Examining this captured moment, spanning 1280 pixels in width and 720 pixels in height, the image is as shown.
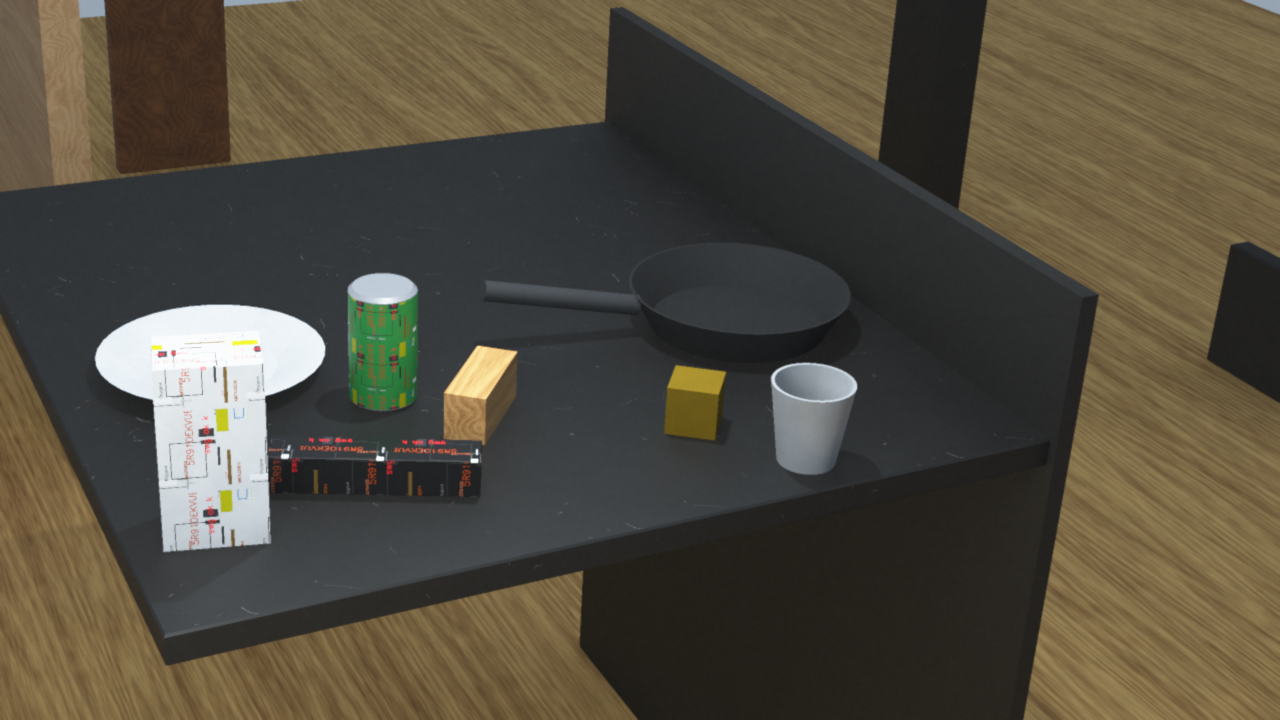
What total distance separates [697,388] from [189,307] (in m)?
0.559

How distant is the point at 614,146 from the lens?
100.17 inches

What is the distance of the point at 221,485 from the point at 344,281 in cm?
56.3

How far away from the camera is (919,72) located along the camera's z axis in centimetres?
376.4

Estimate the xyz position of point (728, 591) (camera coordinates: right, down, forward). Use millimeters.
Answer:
(119, 311, 2535)

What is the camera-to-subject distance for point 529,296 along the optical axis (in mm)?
1953

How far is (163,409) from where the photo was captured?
5.026ft

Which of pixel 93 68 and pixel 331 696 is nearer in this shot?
pixel 331 696

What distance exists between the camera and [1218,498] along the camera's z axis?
3586mm

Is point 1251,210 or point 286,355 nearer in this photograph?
point 286,355

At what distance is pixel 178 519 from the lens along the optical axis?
1580mm

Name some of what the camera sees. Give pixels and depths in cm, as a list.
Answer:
- cup (810,415): 173.1 cm
- can (382,342): 179.6 cm

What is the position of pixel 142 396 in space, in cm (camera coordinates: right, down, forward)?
(-47.3, 3.5, 179.5)

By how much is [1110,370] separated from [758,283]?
2.117 metres

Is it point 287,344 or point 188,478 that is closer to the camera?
point 188,478

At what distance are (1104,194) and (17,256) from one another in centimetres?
350.6

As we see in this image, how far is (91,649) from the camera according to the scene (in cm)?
296.1

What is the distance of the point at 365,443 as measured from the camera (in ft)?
5.583
